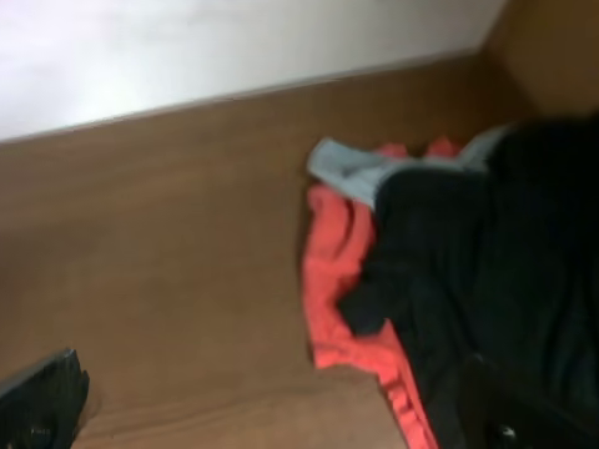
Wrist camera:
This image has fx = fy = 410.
Could you estimate how far the spot at column 139, row 245 is from the camera in centimetres? Format: JSON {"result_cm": 47.7}
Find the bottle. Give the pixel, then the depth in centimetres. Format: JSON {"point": null, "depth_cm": null}
Can you see the heaped black T-shirt? Format: JSON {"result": true}
